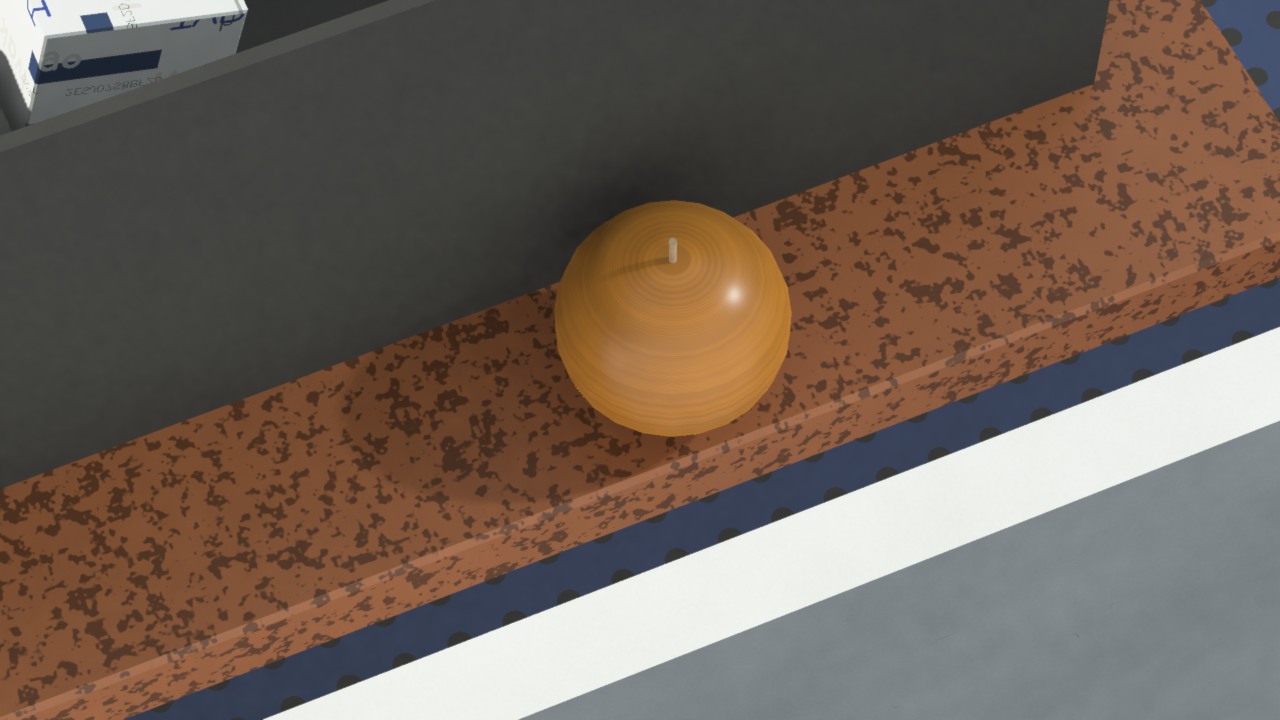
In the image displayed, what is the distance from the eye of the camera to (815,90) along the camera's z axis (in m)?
1.065

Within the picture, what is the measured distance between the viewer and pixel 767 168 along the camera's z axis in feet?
3.580

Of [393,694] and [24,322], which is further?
[24,322]

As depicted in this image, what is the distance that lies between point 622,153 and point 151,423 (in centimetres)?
17.4

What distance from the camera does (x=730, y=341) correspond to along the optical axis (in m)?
1.015

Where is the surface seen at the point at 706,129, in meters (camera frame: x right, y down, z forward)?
(0.021, -0.073, 1.057)

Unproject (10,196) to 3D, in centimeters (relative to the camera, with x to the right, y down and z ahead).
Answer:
(-17.7, -4.6, 93.5)

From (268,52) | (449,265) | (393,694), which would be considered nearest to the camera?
(393,694)

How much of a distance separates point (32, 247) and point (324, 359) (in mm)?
140

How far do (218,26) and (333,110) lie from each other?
119 mm

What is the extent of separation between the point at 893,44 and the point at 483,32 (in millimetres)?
160

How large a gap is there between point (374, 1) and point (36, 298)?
0.719ft

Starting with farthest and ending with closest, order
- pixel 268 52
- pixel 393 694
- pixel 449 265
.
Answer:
1. pixel 449 265
2. pixel 268 52
3. pixel 393 694

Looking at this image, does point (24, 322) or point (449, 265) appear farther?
point (449, 265)

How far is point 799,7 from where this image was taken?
1022 millimetres

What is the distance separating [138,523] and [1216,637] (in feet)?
1.314

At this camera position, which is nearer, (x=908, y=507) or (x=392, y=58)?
(x=908, y=507)

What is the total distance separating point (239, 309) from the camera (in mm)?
1029

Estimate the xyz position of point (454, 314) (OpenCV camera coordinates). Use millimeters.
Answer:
(-61, -15, 1084)

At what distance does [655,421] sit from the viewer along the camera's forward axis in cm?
102.9

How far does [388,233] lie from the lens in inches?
40.52

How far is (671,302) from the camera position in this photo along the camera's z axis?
1011mm

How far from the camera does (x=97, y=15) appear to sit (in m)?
1.049
